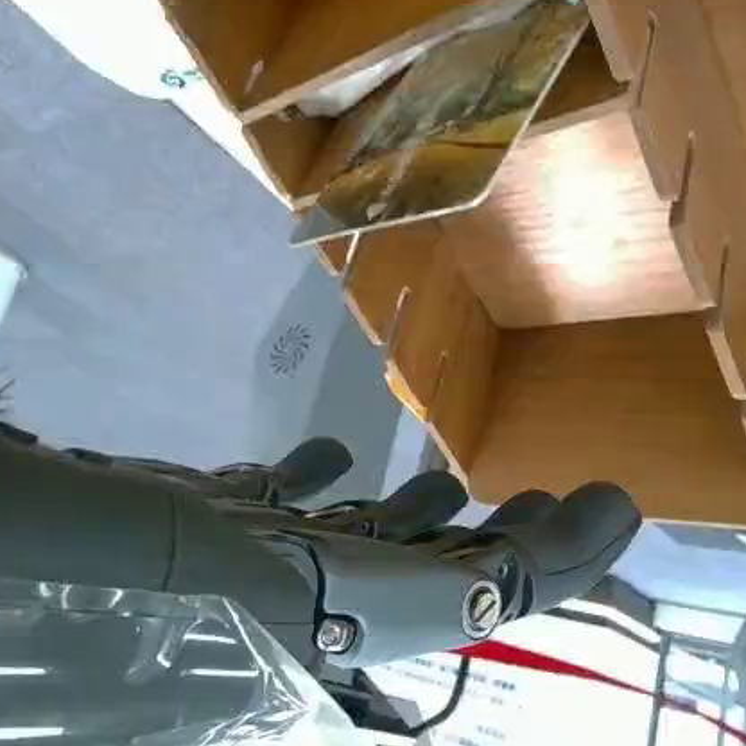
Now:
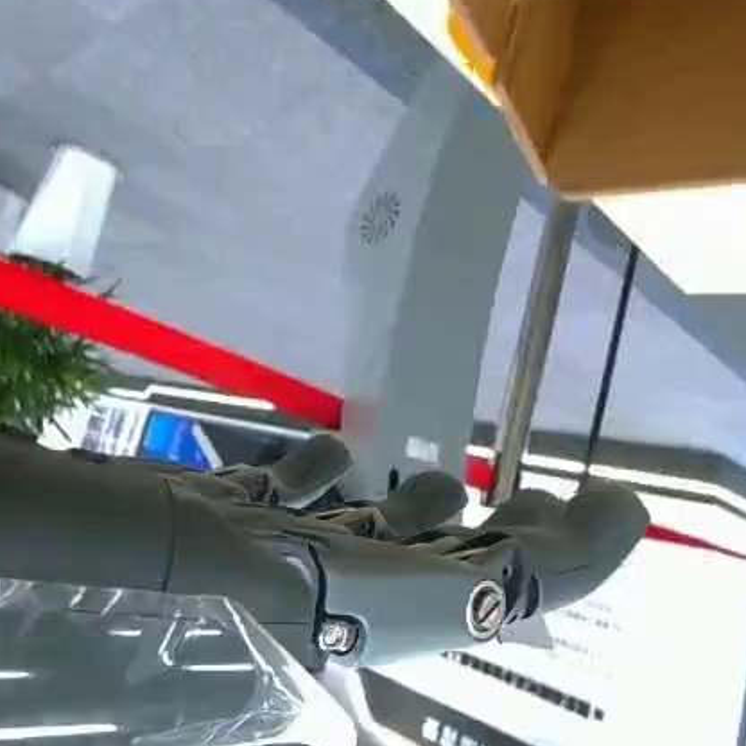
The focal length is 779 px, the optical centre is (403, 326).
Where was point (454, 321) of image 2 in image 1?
[356, 455]
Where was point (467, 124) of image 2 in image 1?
hidden
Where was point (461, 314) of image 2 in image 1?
[363, 448]
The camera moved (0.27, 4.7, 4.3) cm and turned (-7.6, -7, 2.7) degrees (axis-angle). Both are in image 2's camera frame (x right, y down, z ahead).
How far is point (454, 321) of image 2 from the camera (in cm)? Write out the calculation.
Match in image 1: (356, 455)
Lens distortion: small
Without the rotation = (356, 455) rotated by (7.6, 7, -2.7) degrees = (455, 350)
Disparity in y = 350 - 321 = 29 px
Pixels from centre = 350 - 326 = 24 px
Depth = (focal length · move down - pixels from centre · move ahead) / disparity = (779 · 4.7 - 24 · 4.3) / 29 = (3661.3 - 103.2) / 29 = 3558.1 / 29 = 122.7 cm
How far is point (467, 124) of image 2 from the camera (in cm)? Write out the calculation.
Match in image 1: hidden, so can't triangulate
Depth ≈ 127.5 cm
